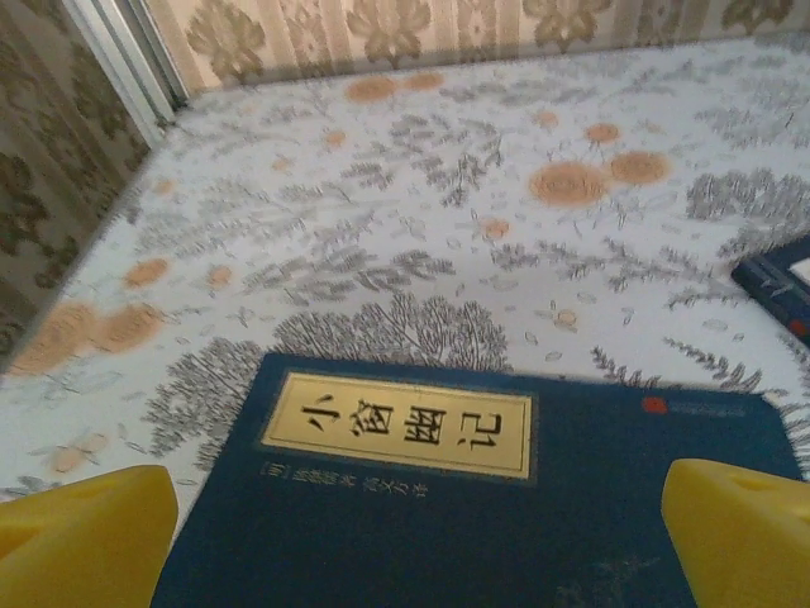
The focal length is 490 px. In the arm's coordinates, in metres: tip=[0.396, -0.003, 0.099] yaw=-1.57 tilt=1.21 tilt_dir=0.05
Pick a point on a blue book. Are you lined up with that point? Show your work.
Blue book: at (481, 507)
Where the gripper would land if lowered straight down: (444, 572)
Offset right in the picture ≈ 0.012 m
Offset up in the picture ≈ 0.018 m
Picture right, in the arm's axes = (cos(yaw), sin(yaw)) = (cos(-1.57), sin(-1.57)) = (0.001, -1.000)
Picture up, in the arm's axes = (-sin(yaw), cos(yaw)) = (1.000, 0.001)
Move = offset right · picture right + offset up · picture up = 0.012 · (0.001, -1.000) + 0.018 · (1.000, 0.001) = (0.018, -0.012) m
New position = tip + move = (0.396, -0.003) + (0.018, -0.012) = (0.414, -0.015) m
Distance to move = √(0.018² + (-0.012)²) = 0.022 m
Lined up (within 0.02 m)? 0.022 ≥ 0.02, so no
